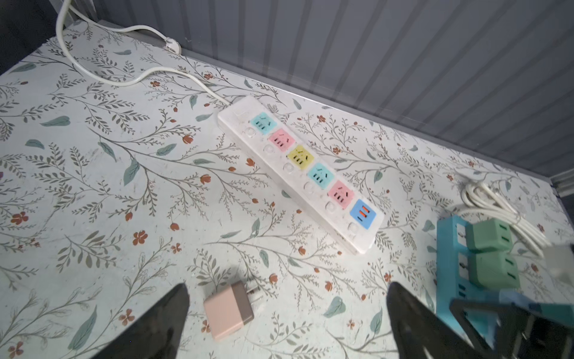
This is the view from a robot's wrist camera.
> If the box drawn around the green plug at (489, 236) is expanded until it covers the white power strip at (335, 205) too, which vertical edge of the box stays where it was, the right or left one? Return JSON.
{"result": "right"}
> Pushing the green plug at (489, 236) leftward: does that bring it nearer the image centre? Return JSON.
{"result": "yes"}
